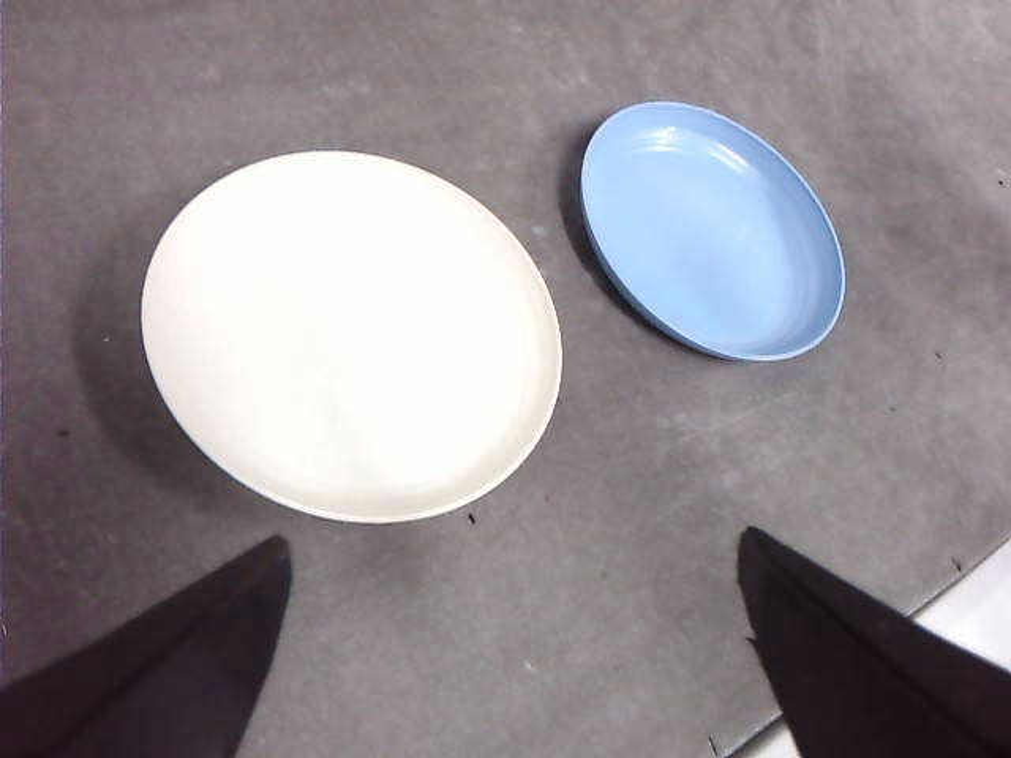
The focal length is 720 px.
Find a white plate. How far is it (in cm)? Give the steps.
Location: (349, 332)
Opposite edges: (160, 241), (542, 432)
Size in the image = √((542 - 160)² + (432 - 241)²) = 427 px
Actual size ≈ 20.0 cm
Depth = focal length × actual size / size in the image = 720 × 20.0 / 427 = 33.7 cm
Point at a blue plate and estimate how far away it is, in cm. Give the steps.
Location: (713, 229)
Opposite edges: (600, 124), (819, 343)
Size in the image = √((819 - 600)² + (343 - 124)²) = 310 px
Actual size ≈ 20.4 cm
Depth = focal length × actual size / size in the image = 720 × 20.4 / 310 = 47.4 cm
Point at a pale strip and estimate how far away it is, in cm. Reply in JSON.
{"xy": [948, 608], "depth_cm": 44.1}
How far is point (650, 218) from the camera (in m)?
0.48
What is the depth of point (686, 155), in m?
0.53
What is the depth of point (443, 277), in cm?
40.6
